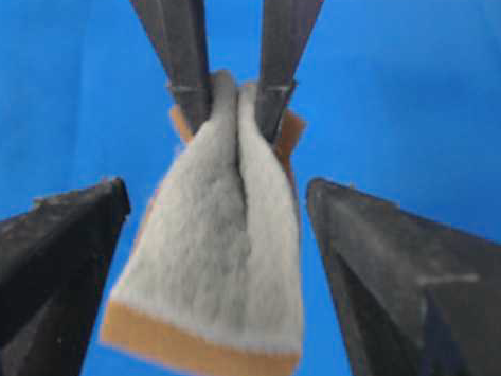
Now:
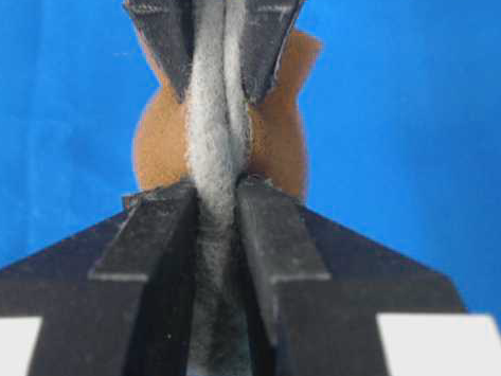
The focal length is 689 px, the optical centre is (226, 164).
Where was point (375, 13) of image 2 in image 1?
[360, 113]
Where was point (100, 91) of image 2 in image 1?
[129, 175]
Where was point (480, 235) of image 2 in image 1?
hidden
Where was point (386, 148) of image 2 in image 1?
hidden
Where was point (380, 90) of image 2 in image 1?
[366, 175]
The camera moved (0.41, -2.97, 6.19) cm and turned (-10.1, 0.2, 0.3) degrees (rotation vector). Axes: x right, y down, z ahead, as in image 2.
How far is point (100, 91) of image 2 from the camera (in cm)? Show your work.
Same point in image 1: (129, 175)
Lens distortion: small
Without the rotation = (129, 175) rotated by (10.1, -0.2, -0.3) degrees = (125, 53)
Shift in y = 53 − 91 = -38 px
Pixels from centre = 53 − 164 = -111 px
Depth = (focal length × move down − pixels from centre × move ahead) / shift = (689 × (-2.97) − (-111) × 6.19) / (-38) = (-2046.33 − (-687.09)) / (-38) = -1359.24 / (-38) = 35.8 cm
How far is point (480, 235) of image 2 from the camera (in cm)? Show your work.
Same point in image 1: hidden, so can't triangulate
Depth by eye ≈ 32.2 cm
